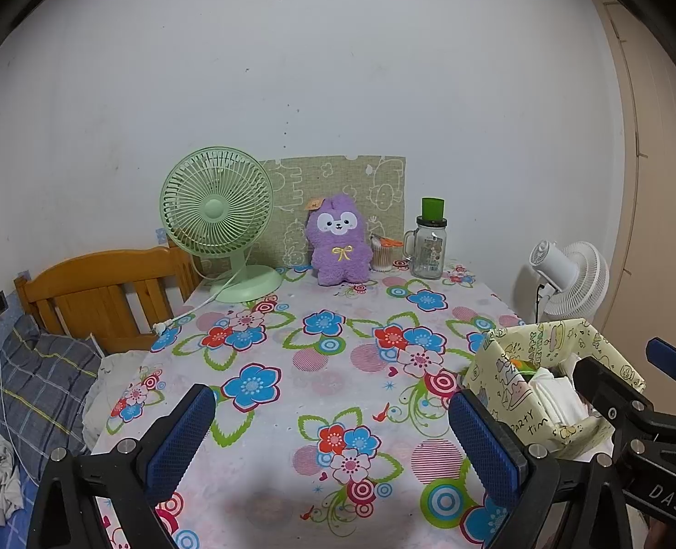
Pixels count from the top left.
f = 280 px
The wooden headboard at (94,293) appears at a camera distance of 66.7 cm.
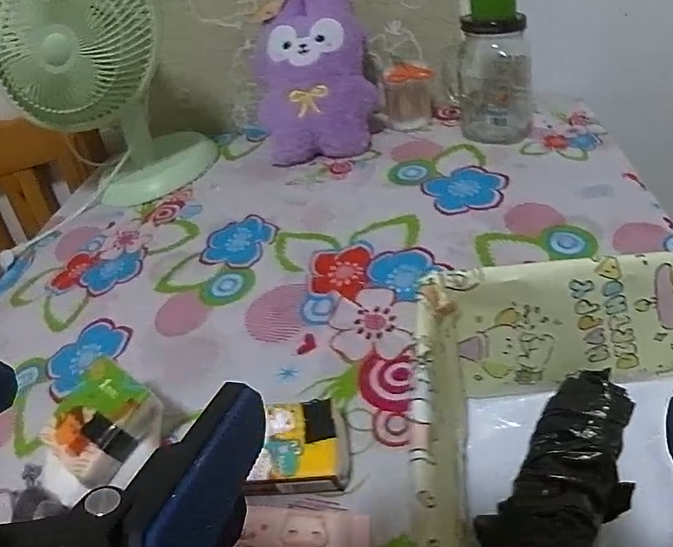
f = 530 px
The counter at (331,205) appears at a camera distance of 52.1 cm.
